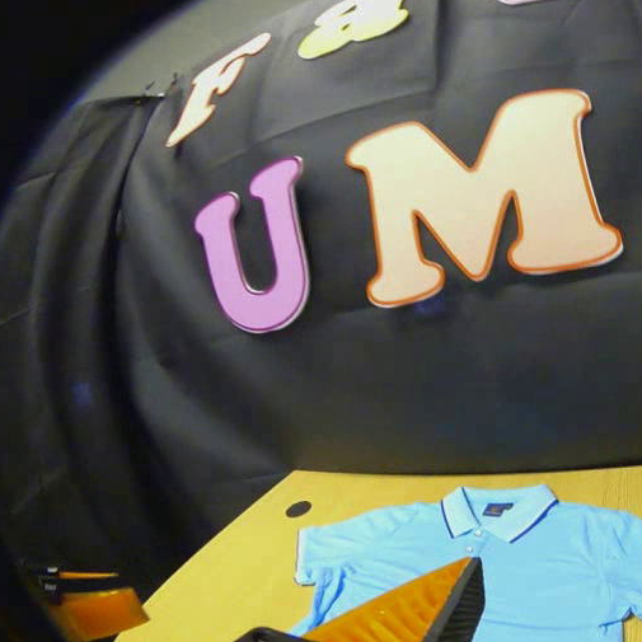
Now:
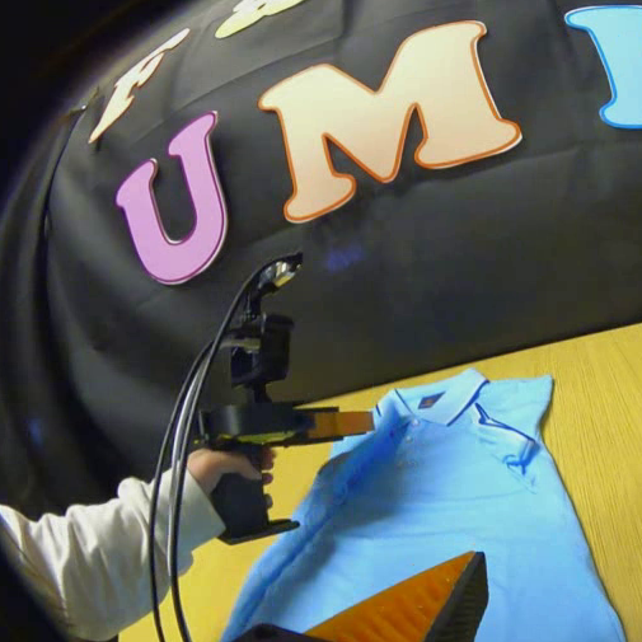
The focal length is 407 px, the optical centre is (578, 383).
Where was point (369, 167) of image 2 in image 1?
[459, 260]
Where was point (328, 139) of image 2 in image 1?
[418, 217]
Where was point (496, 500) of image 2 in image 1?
[542, 637]
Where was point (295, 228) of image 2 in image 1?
[379, 310]
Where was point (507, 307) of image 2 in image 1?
[588, 425]
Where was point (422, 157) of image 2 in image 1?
[516, 257]
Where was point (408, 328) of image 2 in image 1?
[483, 430]
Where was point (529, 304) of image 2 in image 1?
[610, 425]
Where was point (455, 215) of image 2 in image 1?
[547, 326]
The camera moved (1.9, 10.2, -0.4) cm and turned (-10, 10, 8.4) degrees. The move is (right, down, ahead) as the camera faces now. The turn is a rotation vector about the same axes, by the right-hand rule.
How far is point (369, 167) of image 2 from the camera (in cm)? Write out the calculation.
Match in image 1: (459, 260)
Lens distortion: too large to triangulate
Estimated depth ~ 43.8 cm
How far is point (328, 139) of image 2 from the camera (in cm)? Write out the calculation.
Match in image 1: (418, 217)
Lens distortion: too large to triangulate
Estimated depth ~ 39.3 cm
